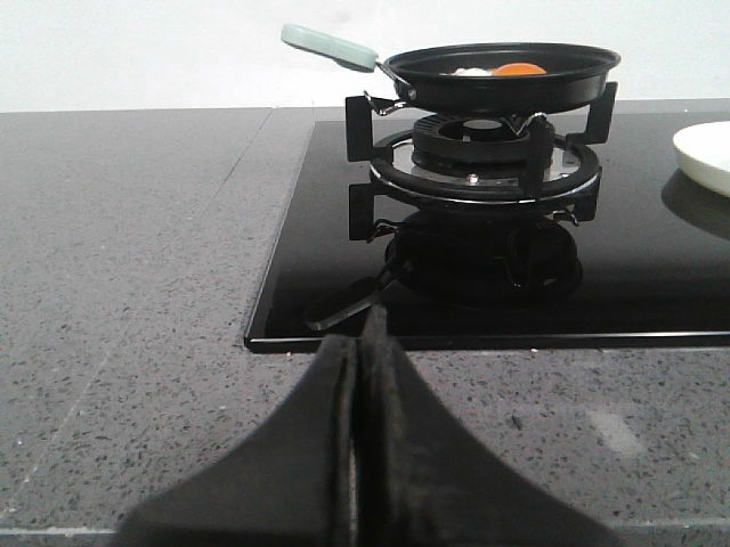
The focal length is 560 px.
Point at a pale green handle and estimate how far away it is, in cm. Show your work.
Location: (329, 47)
Opposite edges: (281, 29), (377, 65)
Size in the image = sqrt((377 - 281)^2 + (65 - 29)^2) = 103 px
Physical size: about 6.4 cm
Distance = focal length * physical size / size in the image = 560 * 6.4 / 103 = 34.8 cm
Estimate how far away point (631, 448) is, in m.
0.193
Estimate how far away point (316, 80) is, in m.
0.695
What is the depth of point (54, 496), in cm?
18.0
